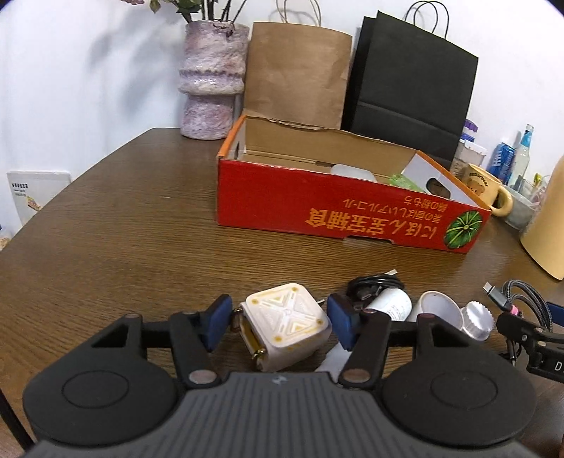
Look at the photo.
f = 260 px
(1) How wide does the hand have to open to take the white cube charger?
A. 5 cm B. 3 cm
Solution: A
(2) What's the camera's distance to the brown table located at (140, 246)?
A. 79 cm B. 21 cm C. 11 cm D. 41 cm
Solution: B
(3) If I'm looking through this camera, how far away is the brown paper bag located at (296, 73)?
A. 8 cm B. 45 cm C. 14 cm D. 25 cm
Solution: B
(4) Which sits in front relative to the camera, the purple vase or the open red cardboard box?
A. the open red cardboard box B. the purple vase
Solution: A
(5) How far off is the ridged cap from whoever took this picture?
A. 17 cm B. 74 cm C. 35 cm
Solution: A
